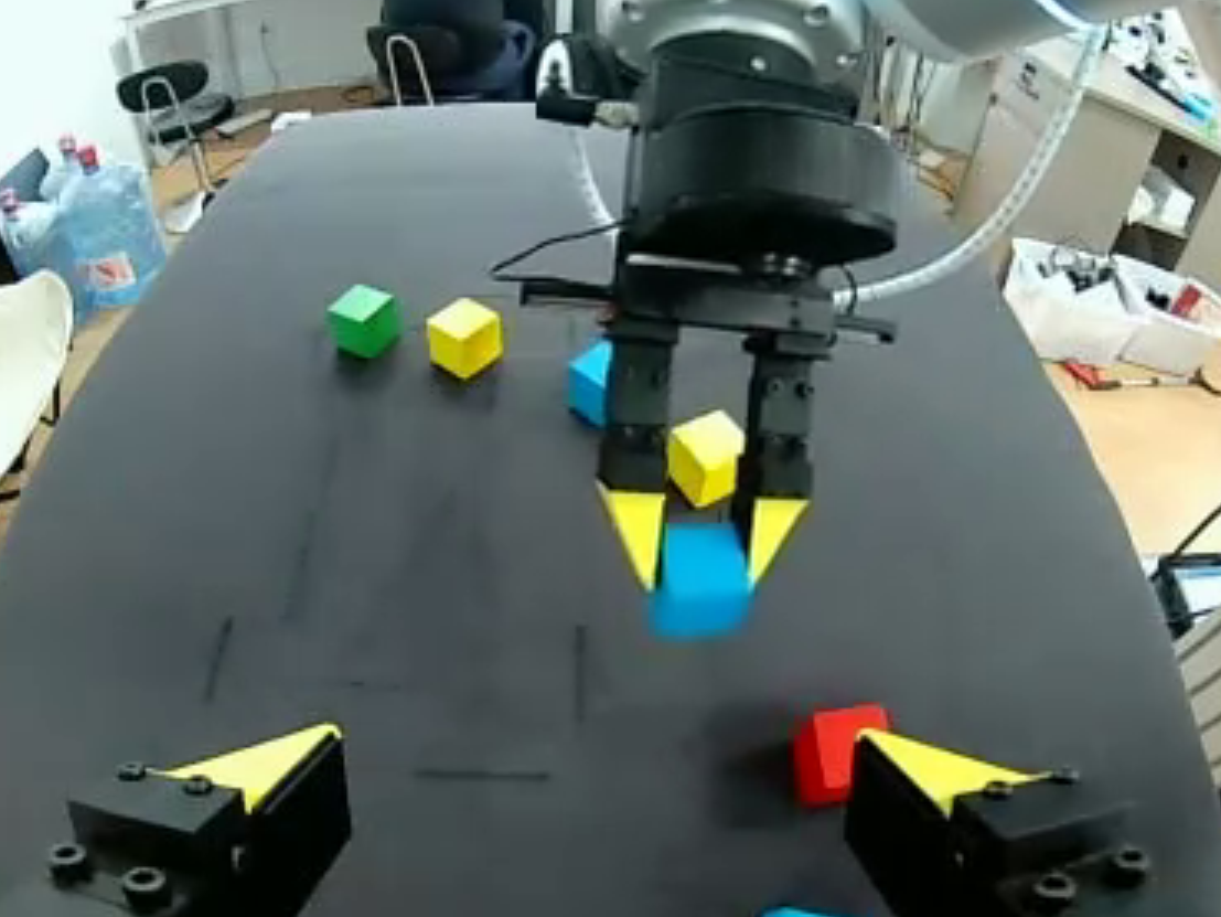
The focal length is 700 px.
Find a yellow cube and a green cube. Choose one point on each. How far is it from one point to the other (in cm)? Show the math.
Yellow cube: at (464, 329), depth ≈ 37.6 cm
Green cube: at (359, 319), depth ≈ 38.2 cm
Gap across the image ≈ 6.6 cm
Depth gap = 38.2 - 37.6 = 0.6 cm
Total distance = √(gap across the image² + depth gap²) = √(6.6² + 0.6²) = 6.6 cm
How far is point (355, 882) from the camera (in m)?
0.223
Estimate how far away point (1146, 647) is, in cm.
28.8
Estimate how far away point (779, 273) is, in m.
0.215
